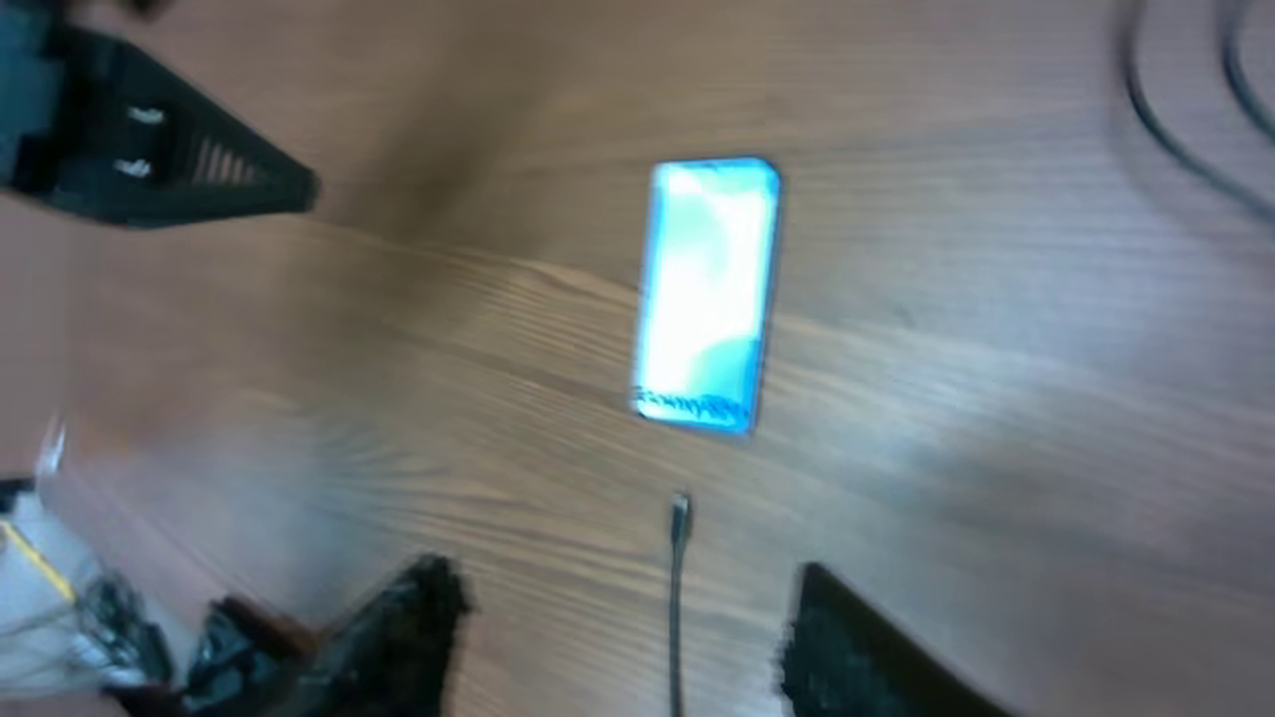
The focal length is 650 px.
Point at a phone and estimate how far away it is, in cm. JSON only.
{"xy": [714, 196], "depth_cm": 38.8}
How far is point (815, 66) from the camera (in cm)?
37.2
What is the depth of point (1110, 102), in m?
0.301
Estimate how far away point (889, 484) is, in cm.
33.8
